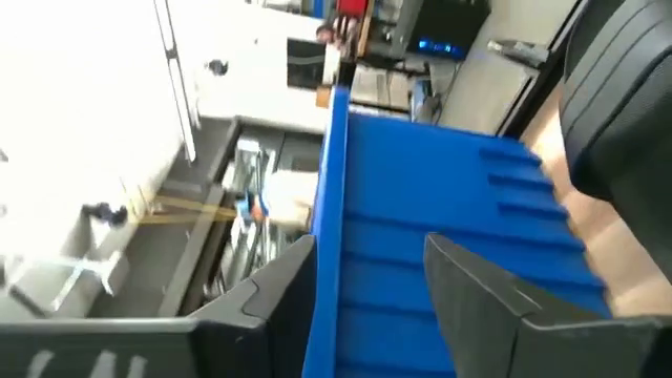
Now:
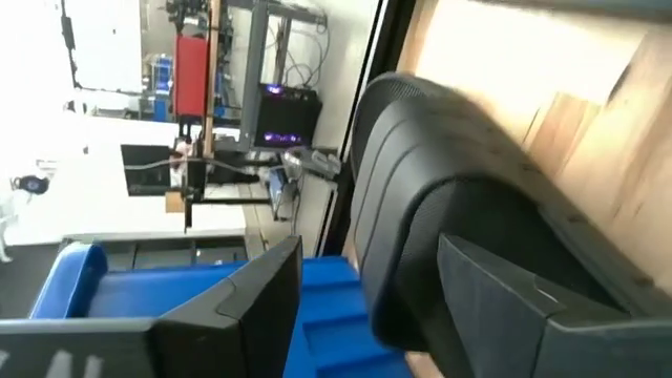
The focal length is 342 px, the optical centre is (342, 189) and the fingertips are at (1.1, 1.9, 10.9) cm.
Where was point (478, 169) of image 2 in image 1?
out of view
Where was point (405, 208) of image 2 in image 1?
[643, 68]
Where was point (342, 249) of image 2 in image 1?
[522, 134]
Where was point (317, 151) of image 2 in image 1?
[520, 43]
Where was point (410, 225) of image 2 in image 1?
[643, 83]
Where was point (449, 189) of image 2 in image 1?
out of view
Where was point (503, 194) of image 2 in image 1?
out of view
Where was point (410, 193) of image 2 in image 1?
[651, 55]
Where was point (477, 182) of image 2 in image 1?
out of view
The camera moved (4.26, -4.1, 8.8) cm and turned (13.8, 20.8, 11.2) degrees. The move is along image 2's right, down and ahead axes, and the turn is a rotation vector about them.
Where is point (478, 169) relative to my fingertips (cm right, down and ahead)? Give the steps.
Match in image 1: out of view, so can't triangulate
Depth by eye ≈ 10.7 cm
Right of the camera = (x - centre x) · depth / focal length = (478 - 342) · 10.7 / 342 = 4.3 cm
Down from the camera = (y - centre y) · depth / focal length = (169 - 189) · 10.7 / 342 = -0.6 cm
From the fingertips = (right, down, depth) - fingertips = (4.3, -0.6, 10.7) - (1.1, 1.9, 10.9) = (3.2, -2.5, -0.2) cm
Is that point where the fingertips would close? no
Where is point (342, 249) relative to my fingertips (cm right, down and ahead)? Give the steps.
Match in image 1: (522, 134)
Lens distortion: small
Corrected for the turn = (522, 134) rotated by (-13.8, -20.8, -11.2) degrees = (378, 200)
Shift in y = 200 - 249 = -49 px
Pixels from centre = 200 - 189 = 11 px
Depth = (focal length · move down - pixels from centre · move ahead) / shift = (342 · (-4.1) - 11 · 8.8) / (-49) = (-1402.2 - 96.8) / (-49) = -1499 / (-49) = 30.6 cm
Right of the camera = (x - centre x) · depth / focal length = (342 - 342) · 30.6 / 342 = 0.0 cm
Down from the camera = (y - centre y) · depth / focal length = (249 - 189) · 30.6 / 342 = 5.4 cm
From the fingertips = (right, down, depth) - fingertips = (0.0, 5.4, 30.6) - (1.1, 1.9, 10.9) = (-1.1, 3.5, 19.7) cm
Is that point where the fingertips would close? no
